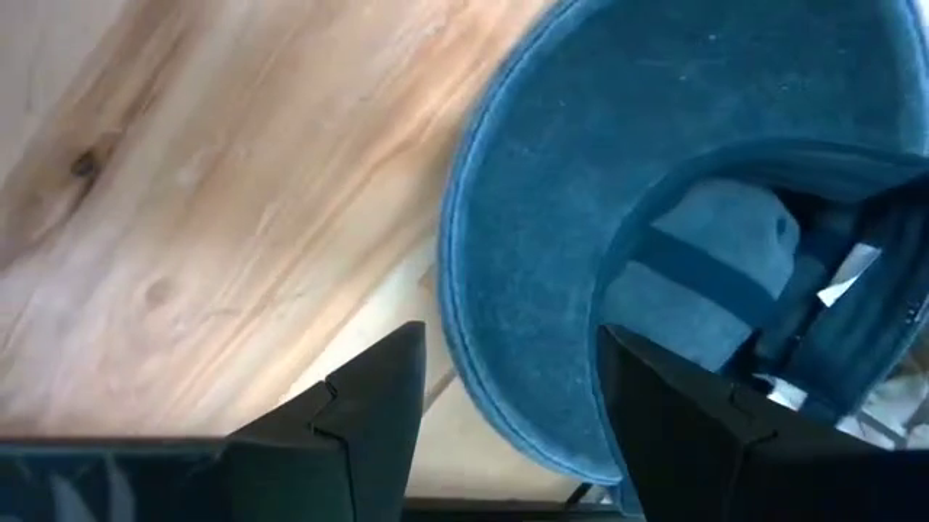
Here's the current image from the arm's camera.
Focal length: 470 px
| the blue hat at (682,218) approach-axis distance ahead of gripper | 8.8 centimetres |
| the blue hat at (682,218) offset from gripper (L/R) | right 7.6 centimetres |
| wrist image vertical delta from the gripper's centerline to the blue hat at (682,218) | up 0.9 centimetres |
